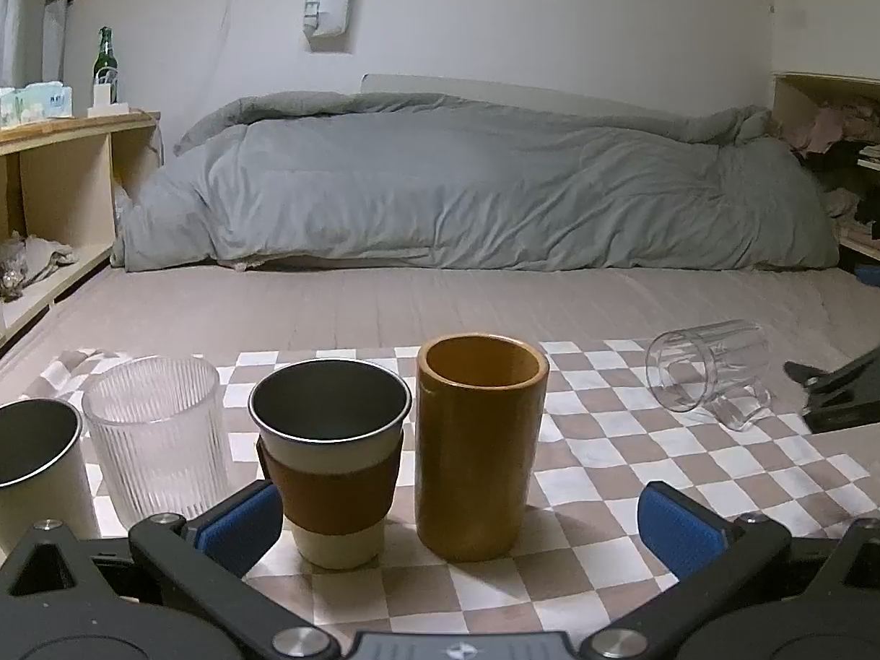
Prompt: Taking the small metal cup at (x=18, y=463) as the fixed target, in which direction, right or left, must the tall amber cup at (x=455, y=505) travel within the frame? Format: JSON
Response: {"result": "left"}

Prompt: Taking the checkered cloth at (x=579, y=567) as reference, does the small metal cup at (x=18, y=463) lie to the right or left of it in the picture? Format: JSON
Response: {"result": "left"}

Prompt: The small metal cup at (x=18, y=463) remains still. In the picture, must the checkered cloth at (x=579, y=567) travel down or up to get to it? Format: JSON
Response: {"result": "up"}

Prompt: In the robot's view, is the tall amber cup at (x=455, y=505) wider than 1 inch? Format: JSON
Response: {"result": true}

